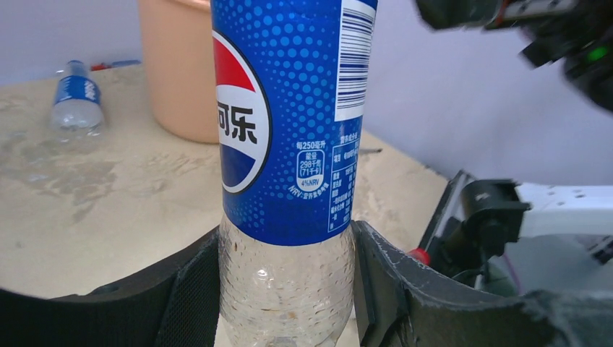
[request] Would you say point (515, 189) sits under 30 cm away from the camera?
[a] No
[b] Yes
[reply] [a] No
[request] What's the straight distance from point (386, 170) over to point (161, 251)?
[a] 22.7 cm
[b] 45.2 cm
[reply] [b] 45.2 cm
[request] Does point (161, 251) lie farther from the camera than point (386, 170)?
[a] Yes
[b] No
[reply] [b] No
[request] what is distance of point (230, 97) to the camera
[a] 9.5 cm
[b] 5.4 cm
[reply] [a] 9.5 cm
